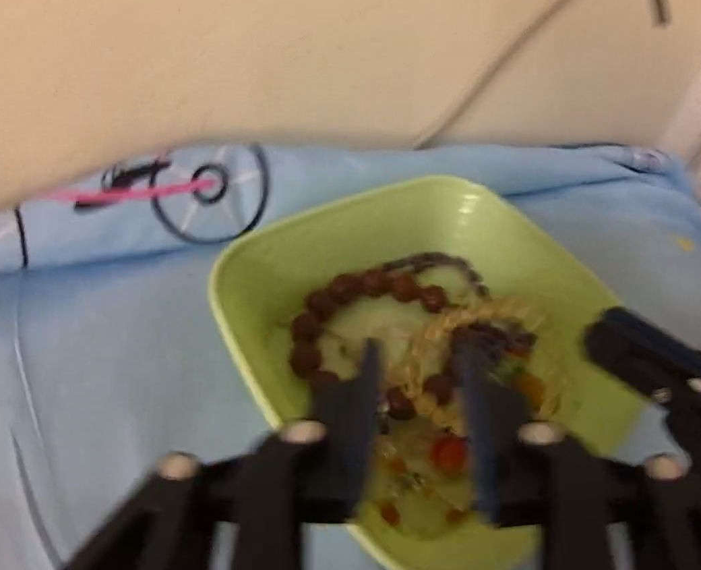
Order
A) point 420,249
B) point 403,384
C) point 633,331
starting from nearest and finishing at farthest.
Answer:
point 633,331 → point 403,384 → point 420,249

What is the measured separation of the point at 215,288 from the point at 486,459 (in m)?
0.128

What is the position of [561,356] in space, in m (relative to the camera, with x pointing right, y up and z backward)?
(0.120, -0.043, -0.216)

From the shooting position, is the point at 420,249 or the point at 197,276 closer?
the point at 197,276

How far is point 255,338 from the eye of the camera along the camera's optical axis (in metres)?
0.189

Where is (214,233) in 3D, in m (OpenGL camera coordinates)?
(-0.079, 0.028, -0.230)

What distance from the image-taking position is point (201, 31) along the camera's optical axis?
0.178 m

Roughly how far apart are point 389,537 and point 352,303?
0.130 metres

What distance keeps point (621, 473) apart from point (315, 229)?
6.85 inches

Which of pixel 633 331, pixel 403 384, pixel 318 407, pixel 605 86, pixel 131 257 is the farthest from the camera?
pixel 605 86

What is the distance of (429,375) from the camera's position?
191 mm

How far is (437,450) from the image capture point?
0.574 feet

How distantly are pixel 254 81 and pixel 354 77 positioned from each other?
62 mm

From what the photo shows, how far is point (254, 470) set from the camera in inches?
2.94

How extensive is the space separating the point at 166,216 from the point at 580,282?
23.1cm

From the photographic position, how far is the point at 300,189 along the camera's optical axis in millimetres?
240

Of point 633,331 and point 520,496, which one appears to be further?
point 633,331

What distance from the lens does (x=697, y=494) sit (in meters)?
0.048

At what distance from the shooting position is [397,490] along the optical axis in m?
0.167

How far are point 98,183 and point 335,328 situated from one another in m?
0.155

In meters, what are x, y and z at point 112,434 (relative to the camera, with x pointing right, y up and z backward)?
(-0.115, -0.070, -0.165)

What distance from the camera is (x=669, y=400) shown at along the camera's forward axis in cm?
9.8

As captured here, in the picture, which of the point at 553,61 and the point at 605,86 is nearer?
the point at 553,61
